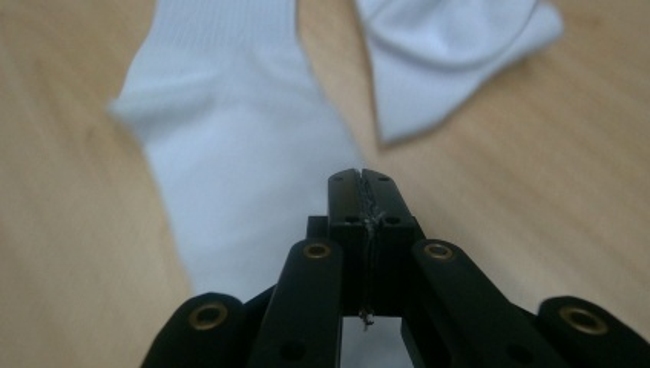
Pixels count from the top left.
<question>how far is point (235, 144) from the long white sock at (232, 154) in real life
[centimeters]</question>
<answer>The segment joining the long white sock at (232, 154) and point (235, 144) has a length of 0.4 centimeters.</answer>
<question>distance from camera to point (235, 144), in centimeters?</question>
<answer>Measured from the camera, point (235, 144) is 14.2 centimeters away.</answer>
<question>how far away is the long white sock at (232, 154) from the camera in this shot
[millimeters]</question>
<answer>The long white sock at (232, 154) has a depth from the camera of 141 millimeters.</answer>
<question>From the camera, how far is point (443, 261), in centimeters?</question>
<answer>Point (443, 261) is at a depth of 6.9 centimeters.</answer>
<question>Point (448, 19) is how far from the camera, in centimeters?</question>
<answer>The z-distance from the camera to point (448, 19) is 15.2 centimeters.</answer>
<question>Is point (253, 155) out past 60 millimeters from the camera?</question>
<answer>Yes</answer>
